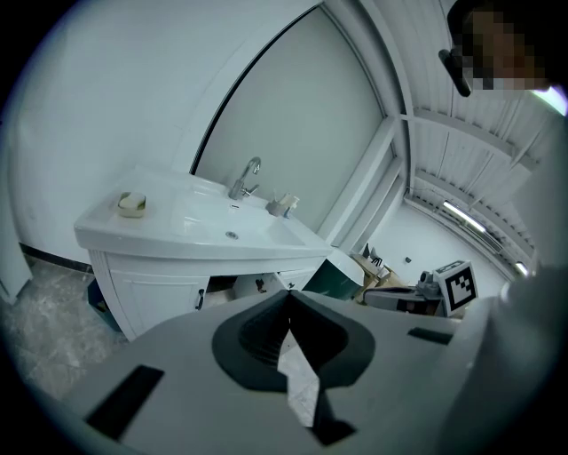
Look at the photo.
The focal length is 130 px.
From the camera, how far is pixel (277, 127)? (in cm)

80.6 centimetres

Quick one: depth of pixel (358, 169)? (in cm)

158.9 centimetres

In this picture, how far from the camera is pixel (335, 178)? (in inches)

57.2 inches

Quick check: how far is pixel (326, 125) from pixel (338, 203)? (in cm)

98.1 centimetres

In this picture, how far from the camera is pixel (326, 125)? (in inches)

39.4 inches

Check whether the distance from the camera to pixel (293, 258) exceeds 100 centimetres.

No

